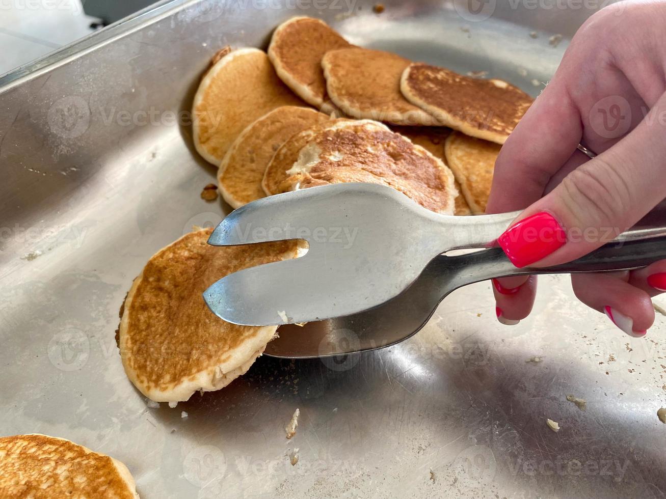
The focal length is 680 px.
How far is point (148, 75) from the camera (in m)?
0.295
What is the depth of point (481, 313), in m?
0.253
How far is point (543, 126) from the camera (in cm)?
22.5
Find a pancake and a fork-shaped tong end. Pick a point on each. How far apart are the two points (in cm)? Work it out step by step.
Pancake: pixel (186, 321), depth ~ 21.9 cm
Fork-shaped tong end: pixel (337, 252), depth ~ 19.0 cm
Gap across the image ~ 5.3 cm
Depth gap = 21.9 - 19.0 = 2.9 cm
Total distance = sqrt(gap across the image**2 + depth gap**2) = sqrt(5.3**2 + 2.9**2) = 6.0 cm
